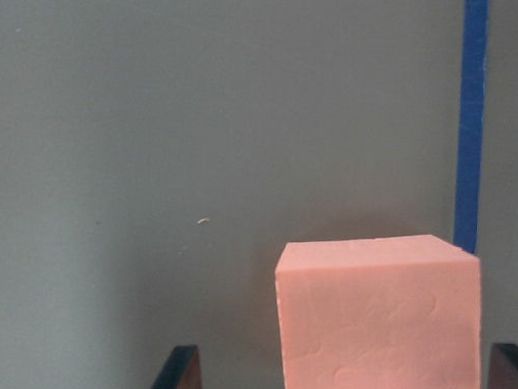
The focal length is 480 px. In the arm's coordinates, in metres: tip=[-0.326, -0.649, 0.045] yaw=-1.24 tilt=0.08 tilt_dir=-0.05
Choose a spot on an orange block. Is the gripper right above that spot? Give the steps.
Orange block: at (378, 313)
Where the gripper would land: (343, 359)
Offset right in the image ≈ 0.010 m
Offset up in the image ≈ 0.019 m
Image right, in the arm's axes = (cos(yaw), sin(yaw)) = (cos(-1.24), sin(-1.24)) = (0.325, -0.946)
Image up, in the arm's axes = (-sin(yaw), cos(yaw)) = (0.946, 0.325)
Move = offset right · image right + offset up · image up = 0.010 · (0.325, -0.946) + 0.019 · (0.946, 0.325) = (0.021, -0.003) m
New position = tip + move = (-0.326, -0.649) + (0.021, -0.003) = (-0.305, -0.652) m
Distance to move = √(0.021² + (-0.003)²) = 0.021 m
Lined up (within 0.02 m)? 0.021 ≥ 0.02, so no
